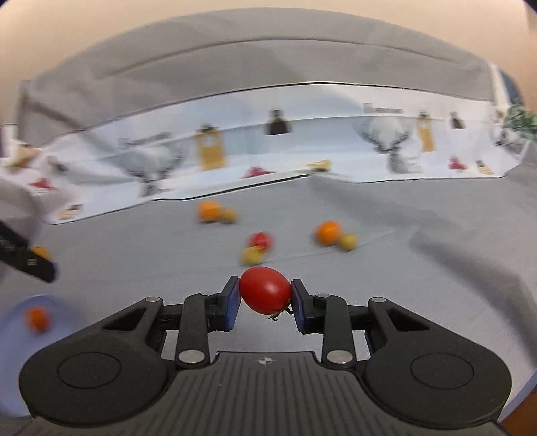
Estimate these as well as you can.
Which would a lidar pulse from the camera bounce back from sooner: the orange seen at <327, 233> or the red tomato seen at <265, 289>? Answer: The red tomato.
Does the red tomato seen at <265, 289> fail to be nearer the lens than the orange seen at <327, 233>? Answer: No.
